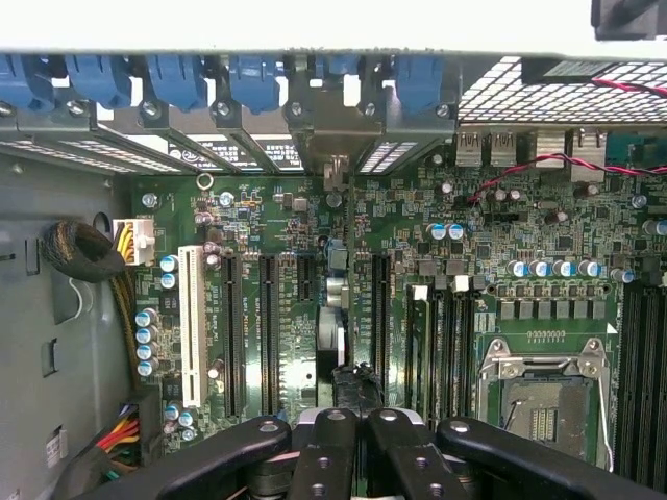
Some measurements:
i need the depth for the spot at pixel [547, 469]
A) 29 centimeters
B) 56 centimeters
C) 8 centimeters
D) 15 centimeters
C
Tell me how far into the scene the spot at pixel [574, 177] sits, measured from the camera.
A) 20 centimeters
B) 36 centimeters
A
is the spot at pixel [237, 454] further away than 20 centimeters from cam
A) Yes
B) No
B
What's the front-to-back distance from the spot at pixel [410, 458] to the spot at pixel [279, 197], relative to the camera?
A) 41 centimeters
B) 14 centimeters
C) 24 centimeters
B
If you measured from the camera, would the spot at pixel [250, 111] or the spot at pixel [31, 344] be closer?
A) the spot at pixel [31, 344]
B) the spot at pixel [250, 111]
B
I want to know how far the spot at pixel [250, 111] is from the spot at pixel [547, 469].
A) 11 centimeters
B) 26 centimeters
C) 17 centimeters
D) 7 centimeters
A
